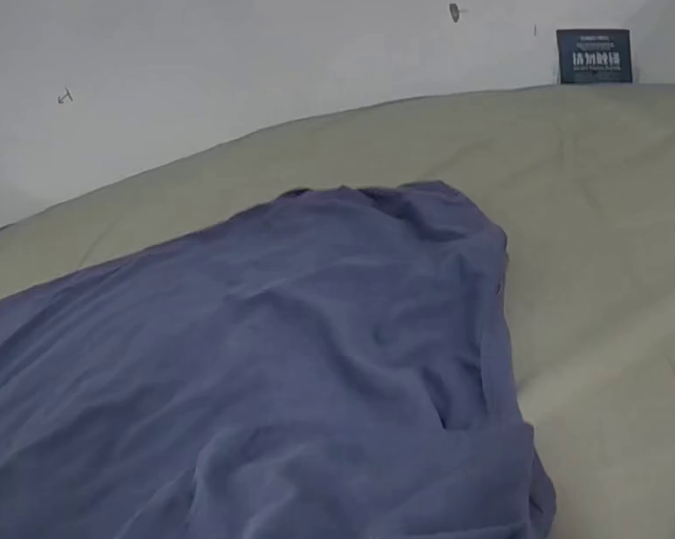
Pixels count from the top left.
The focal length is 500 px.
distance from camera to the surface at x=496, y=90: 98.7 centimeters
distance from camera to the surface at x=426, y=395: 25.1 centimeters
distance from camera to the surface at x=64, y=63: 114.7 centimeters
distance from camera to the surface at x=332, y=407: 26.2 centimeters
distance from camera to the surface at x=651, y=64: 98.1 centimeters
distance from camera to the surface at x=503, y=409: 23.0 centimeters
